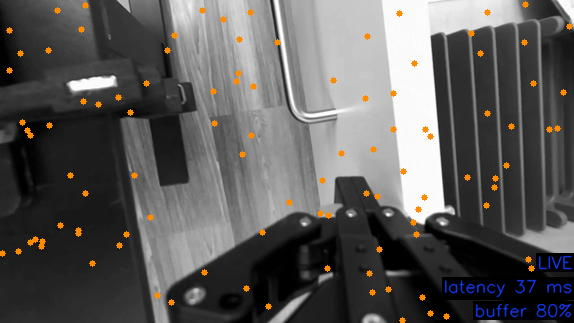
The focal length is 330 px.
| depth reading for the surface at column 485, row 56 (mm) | 234 |
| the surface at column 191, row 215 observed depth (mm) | 907 |
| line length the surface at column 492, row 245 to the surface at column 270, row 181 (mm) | 835 |
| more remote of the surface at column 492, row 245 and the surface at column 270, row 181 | surface at column 270, row 181 |
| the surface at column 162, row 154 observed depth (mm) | 870 |
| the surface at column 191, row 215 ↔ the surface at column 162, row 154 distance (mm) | 184 |
